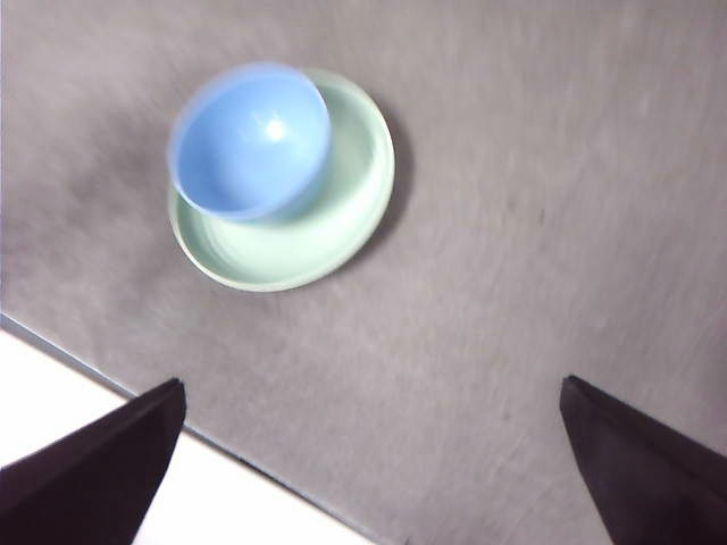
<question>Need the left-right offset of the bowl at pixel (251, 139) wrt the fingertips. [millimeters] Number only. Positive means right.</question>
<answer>-108</answer>
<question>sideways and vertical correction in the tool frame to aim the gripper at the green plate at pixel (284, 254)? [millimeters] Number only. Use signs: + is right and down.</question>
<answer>-73, 69</answer>
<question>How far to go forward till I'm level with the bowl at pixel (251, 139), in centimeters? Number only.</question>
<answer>36.6</answer>
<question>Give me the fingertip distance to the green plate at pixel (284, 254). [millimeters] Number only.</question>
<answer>313</answer>
